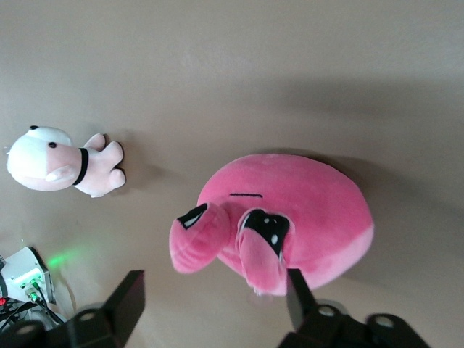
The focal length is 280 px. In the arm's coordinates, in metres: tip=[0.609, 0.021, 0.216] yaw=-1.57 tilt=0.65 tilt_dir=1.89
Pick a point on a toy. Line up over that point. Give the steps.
Toy: pixel (290, 225)
Going straight down, the gripper lands at: (258, 240)
Gap right in the picture: about 0.011 m
Gap up in the picture: about 0.002 m
Picture right, in the arm's axes = (cos(yaw), sin(yaw)) = (cos(-1.57), sin(-1.57)) = (0.001, -1.000)
Picture up, in the arm's axes = (-sin(yaw), cos(yaw)) = (1.000, 0.001)
Move = gap right * picture right + gap up * picture up = 0.011 * (0.001, -1.000) + 0.002 * (1.000, 0.001) = (0.002, -0.011) m
Target = tip + move = (0.609, 0.021) + (0.002, -0.011) = (0.611, 0.010) m
Length of the move = sqrt(0.002^2 + (-0.011)^2) = 0.011 m
Lined up already (within 0.02 m)? 0.011 < 0.02, so yes
